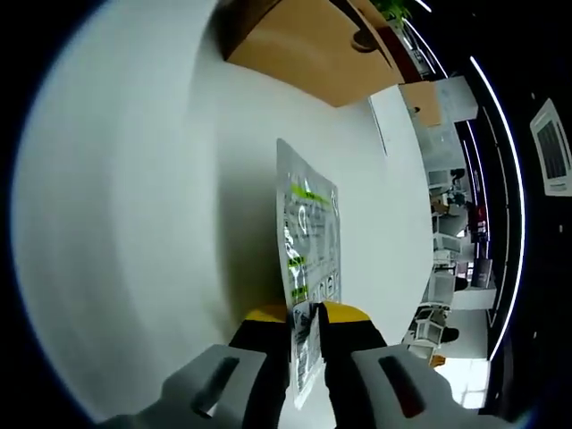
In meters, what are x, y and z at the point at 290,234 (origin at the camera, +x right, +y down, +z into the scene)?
(-0.005, 0.008, 0.092)

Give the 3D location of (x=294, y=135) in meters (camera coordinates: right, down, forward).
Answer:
(-0.005, -0.076, 0.162)

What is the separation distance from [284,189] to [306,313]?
0.069 metres

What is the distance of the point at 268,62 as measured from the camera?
11.6 cm

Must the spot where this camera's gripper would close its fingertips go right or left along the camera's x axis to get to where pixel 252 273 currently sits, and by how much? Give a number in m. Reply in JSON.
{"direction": "left", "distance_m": 0.044}

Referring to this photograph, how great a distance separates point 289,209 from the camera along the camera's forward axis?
0.298 feet

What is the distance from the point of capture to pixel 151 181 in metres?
0.083

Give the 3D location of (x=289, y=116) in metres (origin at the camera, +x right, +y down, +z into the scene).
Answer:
(-0.011, -0.095, 0.159)

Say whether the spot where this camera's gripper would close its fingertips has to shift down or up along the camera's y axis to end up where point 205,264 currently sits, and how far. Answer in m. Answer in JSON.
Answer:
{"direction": "up", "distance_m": 0.026}

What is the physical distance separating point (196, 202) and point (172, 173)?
0.078 ft

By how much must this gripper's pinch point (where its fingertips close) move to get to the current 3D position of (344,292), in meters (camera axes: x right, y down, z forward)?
(0.038, 0.028, 0.067)

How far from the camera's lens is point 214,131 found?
11.1cm

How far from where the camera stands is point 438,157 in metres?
0.752

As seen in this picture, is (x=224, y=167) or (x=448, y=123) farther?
(x=448, y=123)

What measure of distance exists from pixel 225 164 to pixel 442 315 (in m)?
3.192

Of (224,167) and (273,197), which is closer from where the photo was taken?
(224,167)

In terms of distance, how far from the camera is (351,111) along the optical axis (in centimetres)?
25.1

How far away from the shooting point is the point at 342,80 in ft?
0.483

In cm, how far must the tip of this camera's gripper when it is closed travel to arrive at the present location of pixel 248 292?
4.8

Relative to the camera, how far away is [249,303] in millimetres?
118

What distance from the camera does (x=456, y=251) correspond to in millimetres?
1912

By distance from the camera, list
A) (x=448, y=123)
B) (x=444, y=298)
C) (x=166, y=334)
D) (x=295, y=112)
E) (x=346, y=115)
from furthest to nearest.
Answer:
1. (x=444, y=298)
2. (x=448, y=123)
3. (x=346, y=115)
4. (x=295, y=112)
5. (x=166, y=334)

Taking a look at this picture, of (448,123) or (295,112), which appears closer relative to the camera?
(295,112)

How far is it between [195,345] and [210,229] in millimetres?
80

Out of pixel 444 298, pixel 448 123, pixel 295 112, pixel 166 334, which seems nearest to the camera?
pixel 166 334

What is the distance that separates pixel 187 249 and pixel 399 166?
443mm

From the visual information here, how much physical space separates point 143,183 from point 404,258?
0.436m
